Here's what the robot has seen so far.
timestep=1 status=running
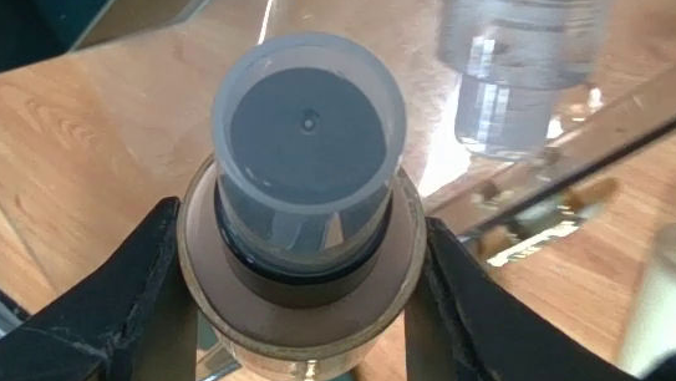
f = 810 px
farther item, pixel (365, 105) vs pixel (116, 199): pixel (116, 199)
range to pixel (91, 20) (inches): 12.8
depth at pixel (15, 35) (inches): 13.0
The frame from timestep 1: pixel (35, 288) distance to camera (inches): 22.7
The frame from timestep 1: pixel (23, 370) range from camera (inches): 3.0
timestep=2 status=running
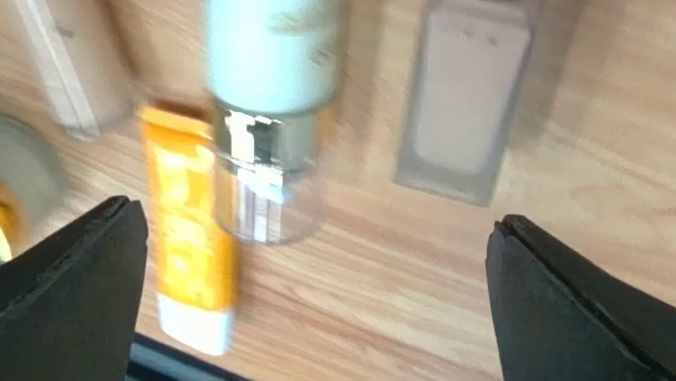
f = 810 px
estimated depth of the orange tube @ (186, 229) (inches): 12.8
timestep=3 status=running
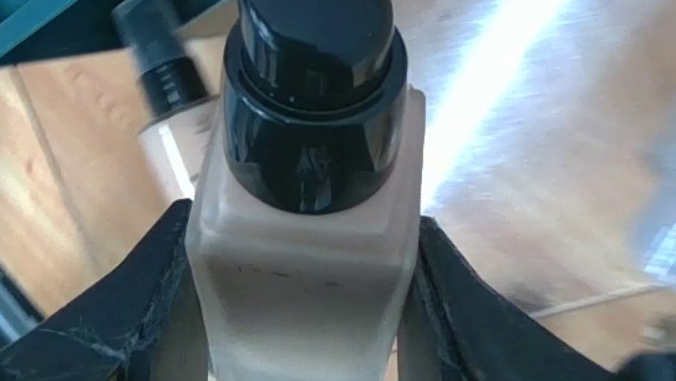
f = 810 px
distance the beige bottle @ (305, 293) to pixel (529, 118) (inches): 9.0
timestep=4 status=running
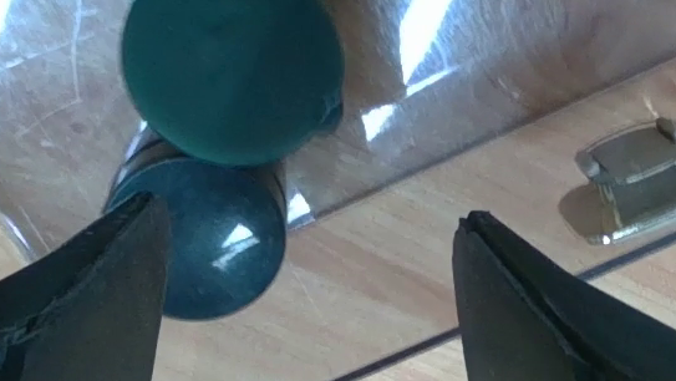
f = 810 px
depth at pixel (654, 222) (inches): 7.4
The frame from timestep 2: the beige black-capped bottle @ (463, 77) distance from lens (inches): 9.0
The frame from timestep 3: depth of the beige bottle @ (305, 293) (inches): 4.6
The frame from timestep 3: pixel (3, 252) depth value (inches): 22.0
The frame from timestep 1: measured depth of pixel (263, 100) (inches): 3.5
